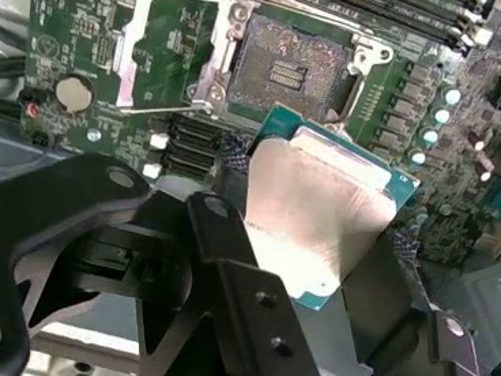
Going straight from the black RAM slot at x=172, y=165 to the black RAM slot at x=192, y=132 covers 1.0 in.
